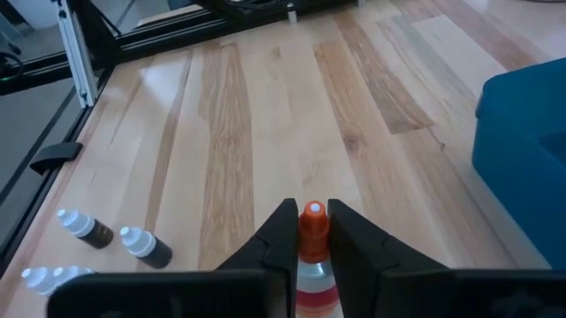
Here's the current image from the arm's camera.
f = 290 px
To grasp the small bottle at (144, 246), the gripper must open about 0.7 in.
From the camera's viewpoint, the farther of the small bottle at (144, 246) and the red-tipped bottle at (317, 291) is the small bottle.
